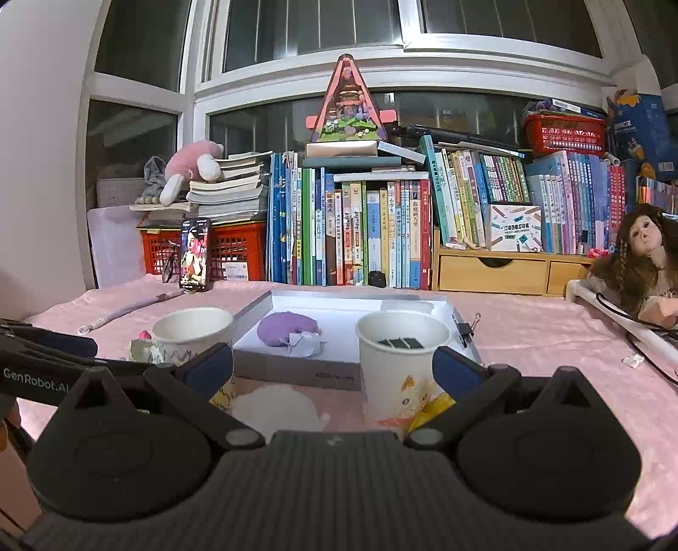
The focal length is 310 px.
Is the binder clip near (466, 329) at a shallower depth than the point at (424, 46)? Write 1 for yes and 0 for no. 1
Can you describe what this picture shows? A black gripper faces a table with a pink cover, holding paper cups and a shallow box, with rows of books, red baskets and toys in front of windows behind.
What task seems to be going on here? Sorting or tidying small items on a table
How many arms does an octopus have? Eight
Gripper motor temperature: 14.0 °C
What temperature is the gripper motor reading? 14.0 °C
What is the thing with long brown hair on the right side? It is a doll.
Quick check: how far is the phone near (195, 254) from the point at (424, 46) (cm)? approx. 76.1 cm
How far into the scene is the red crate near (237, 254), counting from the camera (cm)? approx. 68.0 cm
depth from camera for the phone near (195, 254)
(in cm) approx. 64.3 cm
